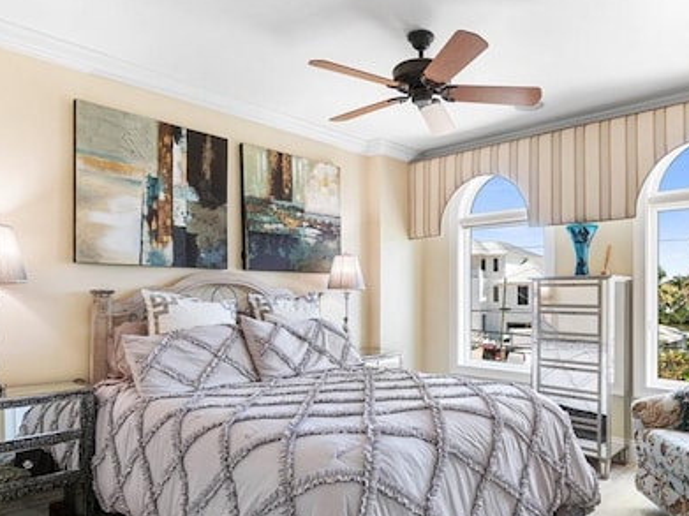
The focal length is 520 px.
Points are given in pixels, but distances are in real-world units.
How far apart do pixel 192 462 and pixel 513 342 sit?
3.43m

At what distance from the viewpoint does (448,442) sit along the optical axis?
6.31 ft

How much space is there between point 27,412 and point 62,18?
202 centimetres

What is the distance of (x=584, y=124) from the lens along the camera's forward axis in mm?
3893

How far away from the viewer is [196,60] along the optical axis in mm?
3463

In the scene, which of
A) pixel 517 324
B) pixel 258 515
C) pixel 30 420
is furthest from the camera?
pixel 517 324

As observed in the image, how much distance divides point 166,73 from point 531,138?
2.74m

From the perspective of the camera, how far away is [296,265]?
4340mm

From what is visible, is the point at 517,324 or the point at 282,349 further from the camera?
the point at 517,324

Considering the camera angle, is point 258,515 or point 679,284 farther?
point 679,284

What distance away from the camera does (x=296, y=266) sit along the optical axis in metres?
4.34

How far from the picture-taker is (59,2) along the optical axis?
290 cm

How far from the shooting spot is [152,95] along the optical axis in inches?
148

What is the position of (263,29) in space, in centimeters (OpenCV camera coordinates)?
(-41, -123, 301)

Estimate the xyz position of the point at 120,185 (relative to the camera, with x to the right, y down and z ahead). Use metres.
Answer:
(-1.36, -0.44, 3.53)

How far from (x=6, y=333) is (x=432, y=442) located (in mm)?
2465

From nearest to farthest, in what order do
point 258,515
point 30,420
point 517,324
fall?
1. point 258,515
2. point 30,420
3. point 517,324

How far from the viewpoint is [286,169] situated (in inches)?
172

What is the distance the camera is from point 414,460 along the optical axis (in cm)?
178

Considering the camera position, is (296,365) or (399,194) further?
(399,194)

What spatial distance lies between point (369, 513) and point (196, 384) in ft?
4.95

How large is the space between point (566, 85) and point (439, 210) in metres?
1.71

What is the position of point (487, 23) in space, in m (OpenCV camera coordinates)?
(0.77, -1.23, 2.77)
